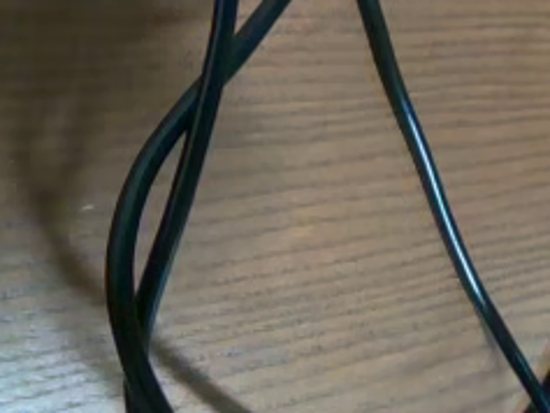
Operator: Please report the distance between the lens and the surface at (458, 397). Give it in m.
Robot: The camera is separated from the surface at (458, 397) by 0.204 m.
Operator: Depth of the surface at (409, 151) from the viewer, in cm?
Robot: From the viewpoint of this photo, the surface at (409, 151) is 19.4 cm away.
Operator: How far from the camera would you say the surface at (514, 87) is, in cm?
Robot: In this image, the depth of the surface at (514, 87) is roughly 21.2 cm.
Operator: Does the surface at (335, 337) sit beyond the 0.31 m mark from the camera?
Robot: No.
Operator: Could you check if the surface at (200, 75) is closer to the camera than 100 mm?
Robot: No.
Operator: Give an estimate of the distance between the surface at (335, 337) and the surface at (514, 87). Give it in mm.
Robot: The 3D distance between the surface at (335, 337) and the surface at (514, 87) comes to 89 mm.
